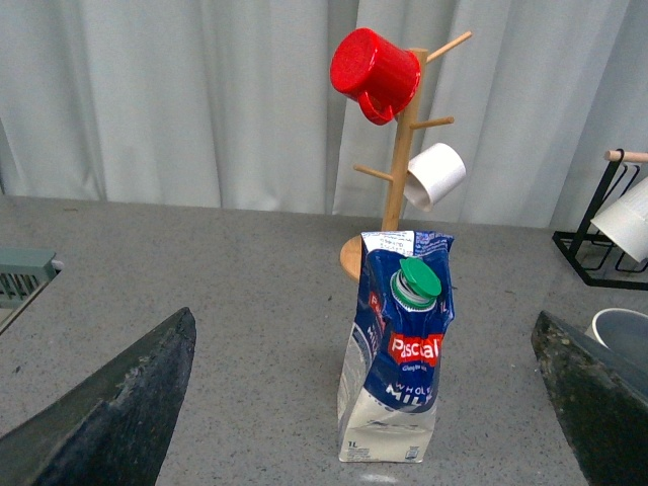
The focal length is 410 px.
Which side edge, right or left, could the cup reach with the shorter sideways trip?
right
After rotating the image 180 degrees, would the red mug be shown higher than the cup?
no
